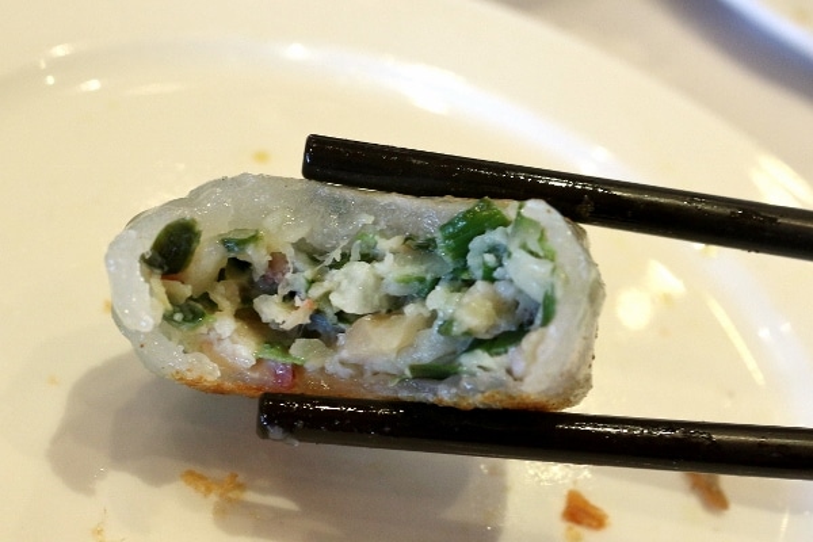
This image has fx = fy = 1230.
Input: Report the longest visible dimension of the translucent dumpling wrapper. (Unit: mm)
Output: 55 millimetres
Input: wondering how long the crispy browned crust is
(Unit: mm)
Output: 46 millimetres
